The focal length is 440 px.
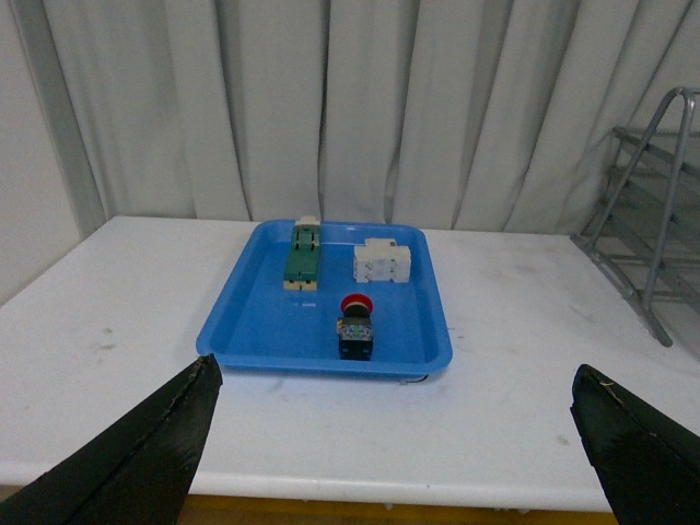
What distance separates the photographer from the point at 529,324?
1.764 ft

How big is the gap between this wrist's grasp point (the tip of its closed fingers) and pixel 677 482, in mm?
56

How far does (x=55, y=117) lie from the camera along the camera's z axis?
0.614 metres

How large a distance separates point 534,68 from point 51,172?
2.271 ft

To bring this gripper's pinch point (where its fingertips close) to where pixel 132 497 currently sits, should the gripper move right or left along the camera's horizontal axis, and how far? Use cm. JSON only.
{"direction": "left", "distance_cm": 4.3}

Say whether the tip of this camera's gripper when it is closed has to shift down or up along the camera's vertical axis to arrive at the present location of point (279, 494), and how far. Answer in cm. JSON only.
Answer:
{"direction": "down", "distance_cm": 16.0}

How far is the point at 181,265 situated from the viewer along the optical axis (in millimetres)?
629

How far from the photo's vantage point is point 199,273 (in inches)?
24.04

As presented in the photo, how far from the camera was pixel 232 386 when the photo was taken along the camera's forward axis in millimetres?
435

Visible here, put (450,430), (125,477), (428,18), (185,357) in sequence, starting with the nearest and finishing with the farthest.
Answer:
(125,477)
(450,430)
(185,357)
(428,18)

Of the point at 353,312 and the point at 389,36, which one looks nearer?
the point at 353,312

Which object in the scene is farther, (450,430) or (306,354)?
(306,354)

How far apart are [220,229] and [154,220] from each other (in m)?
0.123

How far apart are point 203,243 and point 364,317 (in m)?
0.333

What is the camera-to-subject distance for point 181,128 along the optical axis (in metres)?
0.653

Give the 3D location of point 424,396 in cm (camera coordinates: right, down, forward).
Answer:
(7.4, 12.6, 43.2)

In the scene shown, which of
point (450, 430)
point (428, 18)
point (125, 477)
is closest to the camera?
point (125, 477)

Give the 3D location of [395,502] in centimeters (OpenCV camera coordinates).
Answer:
(3.7, 19.0, 35.3)

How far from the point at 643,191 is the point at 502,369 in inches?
13.45

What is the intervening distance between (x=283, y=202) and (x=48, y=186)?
335 mm

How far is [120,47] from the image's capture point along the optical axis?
1.932 ft

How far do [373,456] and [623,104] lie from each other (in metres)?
0.590

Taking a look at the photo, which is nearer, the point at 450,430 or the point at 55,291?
the point at 450,430

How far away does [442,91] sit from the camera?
1.983 feet

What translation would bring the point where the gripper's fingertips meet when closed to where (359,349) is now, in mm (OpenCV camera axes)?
(1, 61, 348)

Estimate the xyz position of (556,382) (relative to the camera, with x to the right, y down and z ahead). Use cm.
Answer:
(21.6, 11.8, 45.4)

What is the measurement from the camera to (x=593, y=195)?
0.698m
